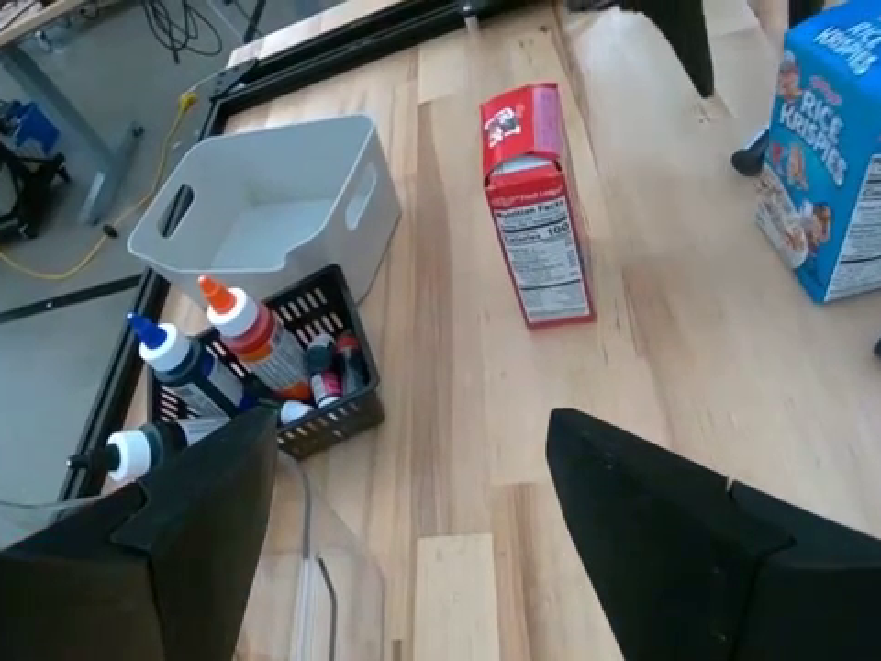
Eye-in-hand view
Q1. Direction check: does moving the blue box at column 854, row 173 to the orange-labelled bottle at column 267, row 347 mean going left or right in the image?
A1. left

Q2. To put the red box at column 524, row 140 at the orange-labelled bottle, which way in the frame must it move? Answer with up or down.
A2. down

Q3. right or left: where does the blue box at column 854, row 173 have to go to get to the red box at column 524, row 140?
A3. left

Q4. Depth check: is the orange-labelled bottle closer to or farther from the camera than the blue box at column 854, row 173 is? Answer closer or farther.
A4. farther

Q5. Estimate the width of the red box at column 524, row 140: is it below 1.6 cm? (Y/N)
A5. N

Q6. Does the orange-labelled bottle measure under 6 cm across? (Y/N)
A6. Y

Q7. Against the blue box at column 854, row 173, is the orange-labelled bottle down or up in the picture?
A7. down

